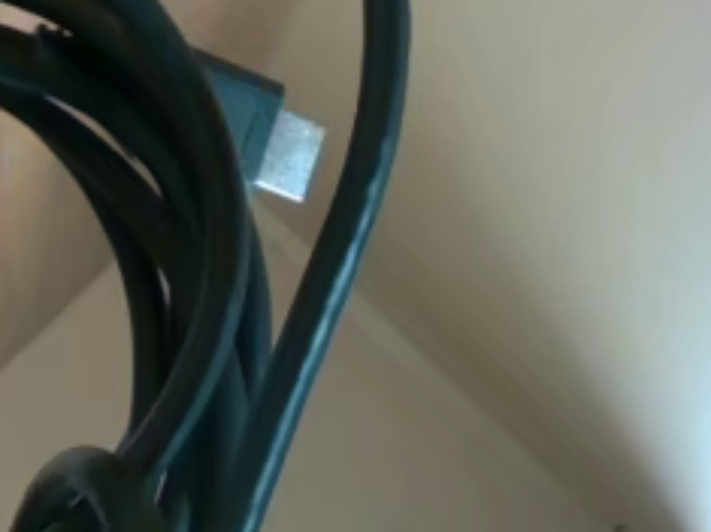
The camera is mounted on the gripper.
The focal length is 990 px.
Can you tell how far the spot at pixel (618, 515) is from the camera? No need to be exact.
Looks like 1.17m.
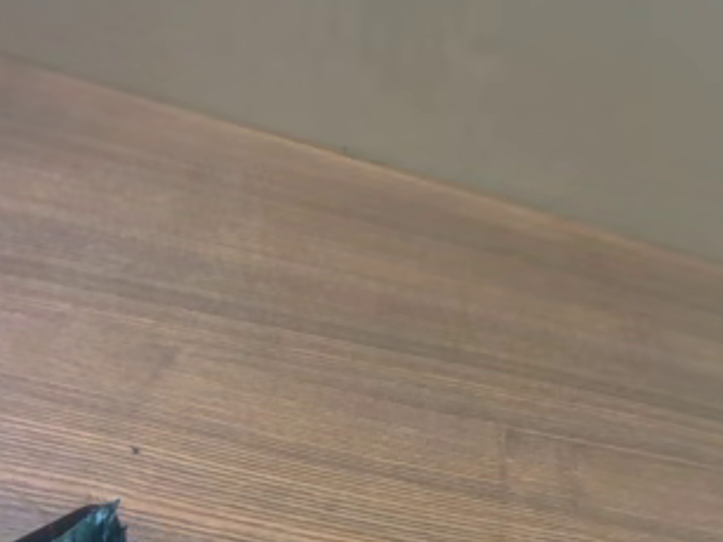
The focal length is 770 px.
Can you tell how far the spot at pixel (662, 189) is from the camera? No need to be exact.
Looks like 0.60m.
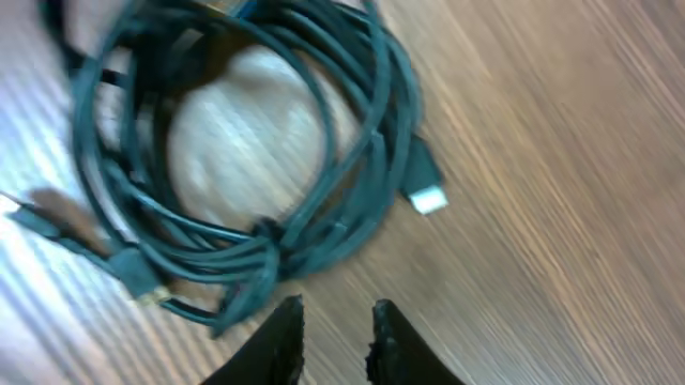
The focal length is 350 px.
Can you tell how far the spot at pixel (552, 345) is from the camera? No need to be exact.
Looks like 0.18m.
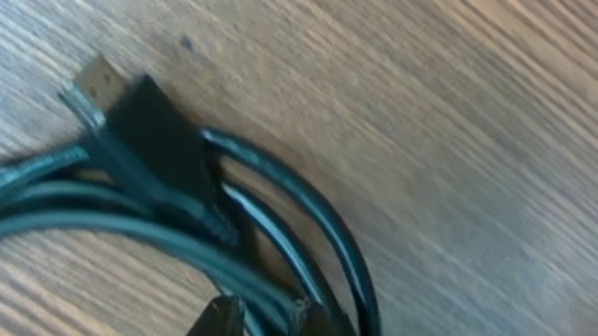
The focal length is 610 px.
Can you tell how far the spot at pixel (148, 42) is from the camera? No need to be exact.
Looks like 0.14m.
